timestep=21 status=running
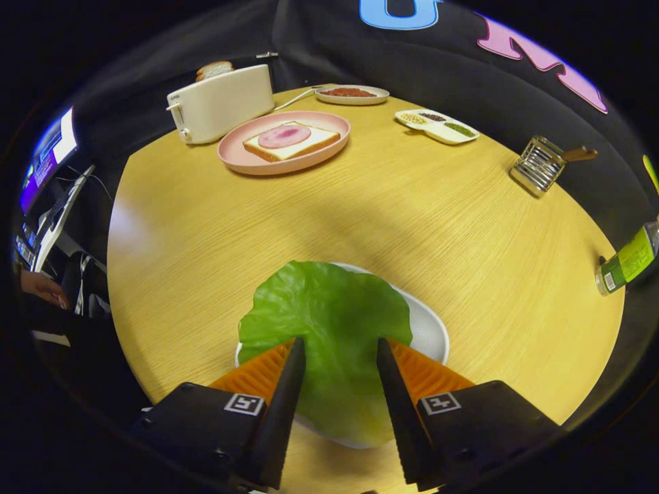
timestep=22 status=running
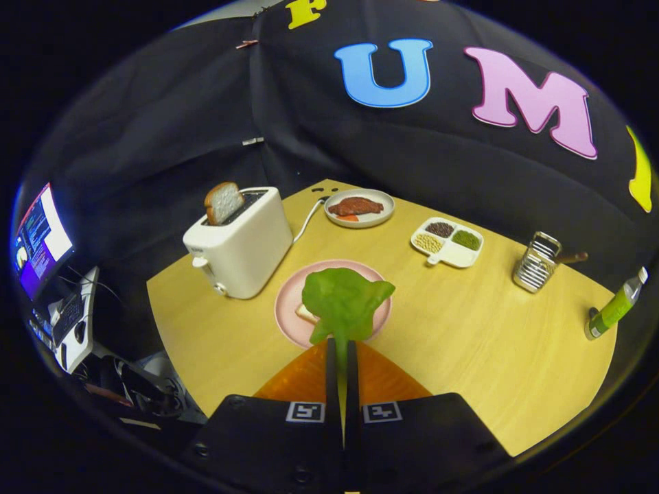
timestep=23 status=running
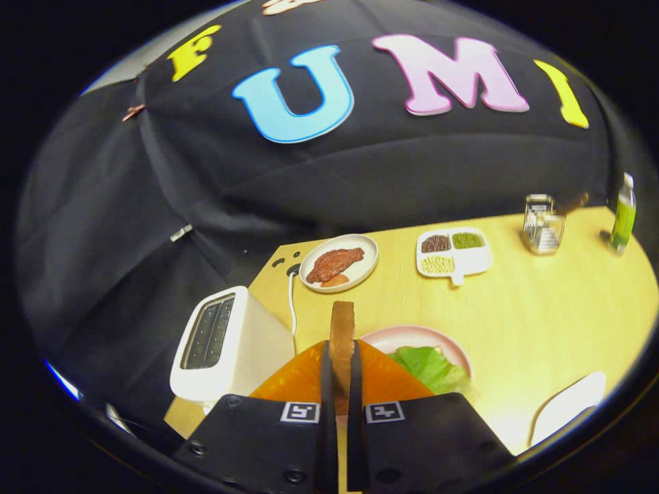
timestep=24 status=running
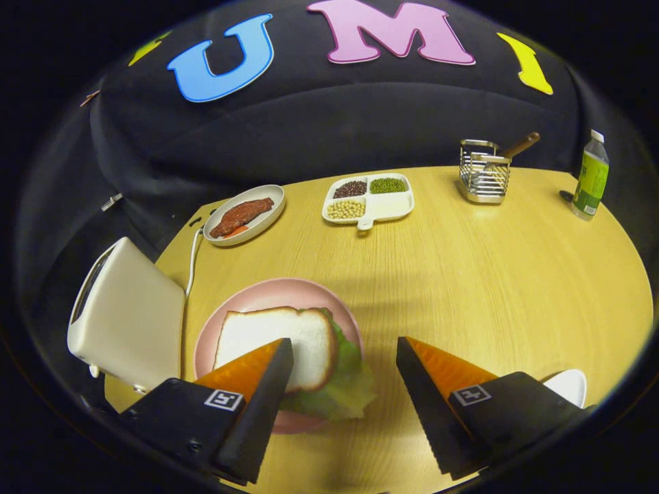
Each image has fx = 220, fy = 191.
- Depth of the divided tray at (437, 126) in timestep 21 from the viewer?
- Estimated at 13.6 inches.
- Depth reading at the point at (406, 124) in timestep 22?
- Its depth is about 20.6 inches.
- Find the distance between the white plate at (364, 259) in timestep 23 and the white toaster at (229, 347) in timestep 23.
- The distance is about 15.1 inches.
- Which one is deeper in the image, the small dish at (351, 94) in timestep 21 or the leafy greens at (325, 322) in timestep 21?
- The small dish.
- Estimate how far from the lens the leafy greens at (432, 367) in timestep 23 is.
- It's about 8.8 inches away.
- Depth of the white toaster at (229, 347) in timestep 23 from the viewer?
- It's about 8.6 inches away.
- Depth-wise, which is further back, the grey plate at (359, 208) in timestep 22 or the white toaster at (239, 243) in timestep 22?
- The grey plate sits farther back.
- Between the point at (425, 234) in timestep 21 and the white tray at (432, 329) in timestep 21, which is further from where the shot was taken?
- Farther: the point at (425, 234) in timestep 21
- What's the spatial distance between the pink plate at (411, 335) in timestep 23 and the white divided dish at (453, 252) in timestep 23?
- Roughly 9.4 inches.
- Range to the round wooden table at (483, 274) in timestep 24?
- It's 8.7 inches away.
